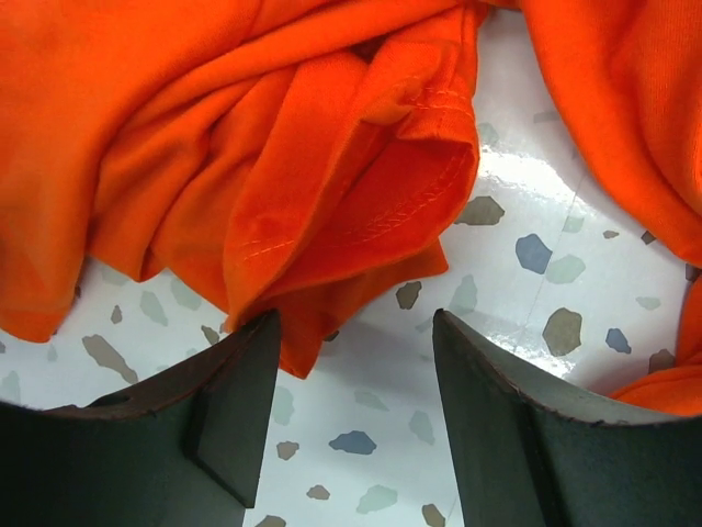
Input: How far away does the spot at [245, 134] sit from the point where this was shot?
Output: 12.5cm
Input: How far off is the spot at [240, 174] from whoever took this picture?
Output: 13.1cm
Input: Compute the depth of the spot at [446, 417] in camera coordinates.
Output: 12.8cm
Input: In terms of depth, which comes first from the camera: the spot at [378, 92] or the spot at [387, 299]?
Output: the spot at [378, 92]
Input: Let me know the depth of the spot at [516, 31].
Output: 14.7cm
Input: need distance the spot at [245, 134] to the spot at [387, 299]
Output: 8.1cm
